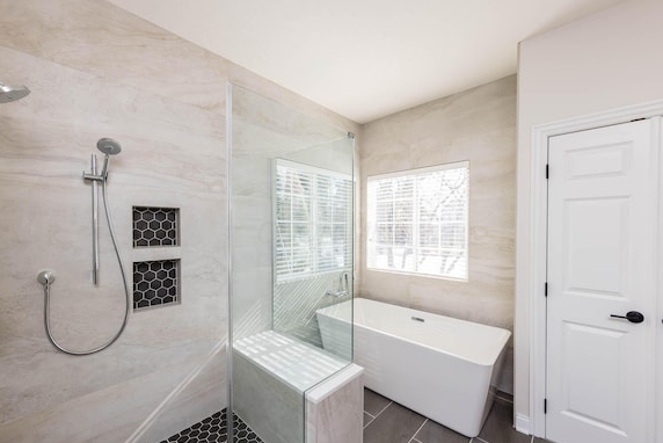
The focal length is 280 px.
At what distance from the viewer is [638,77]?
164 cm

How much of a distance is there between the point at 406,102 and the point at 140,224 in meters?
2.70

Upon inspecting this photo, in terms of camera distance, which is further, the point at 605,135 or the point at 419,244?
the point at 419,244

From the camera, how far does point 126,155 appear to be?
1.73 metres

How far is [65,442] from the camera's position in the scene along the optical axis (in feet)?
4.85

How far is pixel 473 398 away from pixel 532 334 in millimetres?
597

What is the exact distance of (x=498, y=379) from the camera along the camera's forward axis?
7.85 ft

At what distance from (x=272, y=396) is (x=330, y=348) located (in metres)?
0.49

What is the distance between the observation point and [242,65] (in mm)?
2358

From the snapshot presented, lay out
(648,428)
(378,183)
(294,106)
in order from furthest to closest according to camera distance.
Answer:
1. (378,183)
2. (294,106)
3. (648,428)

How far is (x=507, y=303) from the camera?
2.46 m

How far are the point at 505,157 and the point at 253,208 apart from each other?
2275 mm

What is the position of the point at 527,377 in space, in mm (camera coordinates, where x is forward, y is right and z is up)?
(1904, 1367, -1090)

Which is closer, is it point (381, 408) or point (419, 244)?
point (381, 408)

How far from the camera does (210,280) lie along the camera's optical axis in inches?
82.0

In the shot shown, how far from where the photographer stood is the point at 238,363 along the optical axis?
155 cm

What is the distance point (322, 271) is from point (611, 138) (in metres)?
1.98

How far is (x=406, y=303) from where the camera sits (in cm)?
310

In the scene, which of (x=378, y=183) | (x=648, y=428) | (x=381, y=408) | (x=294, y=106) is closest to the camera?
(x=648, y=428)

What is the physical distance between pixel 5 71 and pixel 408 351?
2.92 metres

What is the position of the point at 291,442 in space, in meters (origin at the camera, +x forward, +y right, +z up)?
(1.53, -0.23, -1.26)

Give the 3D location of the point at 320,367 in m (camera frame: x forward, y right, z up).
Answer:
(1.73, -0.07, -0.93)

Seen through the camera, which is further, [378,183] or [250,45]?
[378,183]
